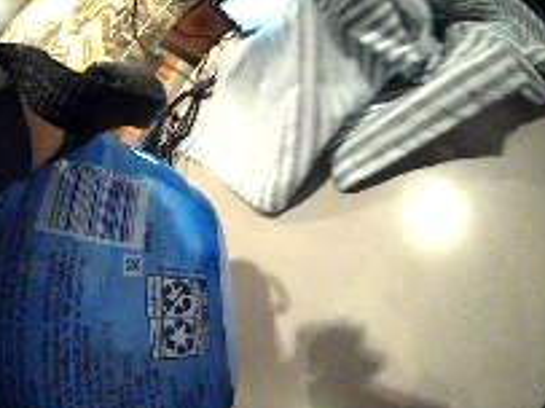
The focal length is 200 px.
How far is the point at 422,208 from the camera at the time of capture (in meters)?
0.12

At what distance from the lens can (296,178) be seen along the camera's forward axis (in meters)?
0.16

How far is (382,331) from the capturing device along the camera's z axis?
0.361 ft

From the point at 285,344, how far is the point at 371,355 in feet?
0.21

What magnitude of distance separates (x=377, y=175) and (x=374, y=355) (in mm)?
123

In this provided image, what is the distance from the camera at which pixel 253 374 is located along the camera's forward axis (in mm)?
138

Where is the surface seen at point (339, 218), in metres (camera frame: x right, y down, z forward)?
(0.051, 0.010, 0.151)

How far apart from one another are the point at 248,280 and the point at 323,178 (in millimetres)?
110

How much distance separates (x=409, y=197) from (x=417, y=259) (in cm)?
4.1

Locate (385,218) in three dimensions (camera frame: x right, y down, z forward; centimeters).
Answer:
(7.9, 0.9, 13.4)

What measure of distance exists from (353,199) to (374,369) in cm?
11.9

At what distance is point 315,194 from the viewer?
0.16 meters

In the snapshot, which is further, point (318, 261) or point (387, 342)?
point (318, 261)

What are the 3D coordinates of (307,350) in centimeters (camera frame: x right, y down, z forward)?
(3.0, 10.7, 12.8)

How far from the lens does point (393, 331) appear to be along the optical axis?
107 millimetres

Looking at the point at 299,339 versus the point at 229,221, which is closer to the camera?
the point at 299,339

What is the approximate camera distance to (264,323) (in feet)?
0.50

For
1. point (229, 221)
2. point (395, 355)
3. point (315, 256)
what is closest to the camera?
point (395, 355)

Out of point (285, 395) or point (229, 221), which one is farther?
point (229, 221)

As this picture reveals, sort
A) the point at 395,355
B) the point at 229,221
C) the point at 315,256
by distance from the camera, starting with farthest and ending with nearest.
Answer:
the point at 229,221, the point at 315,256, the point at 395,355

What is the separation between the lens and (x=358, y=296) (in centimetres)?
12.7

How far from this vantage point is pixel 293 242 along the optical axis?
0.540ft

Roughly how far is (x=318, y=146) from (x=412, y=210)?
0.263 feet
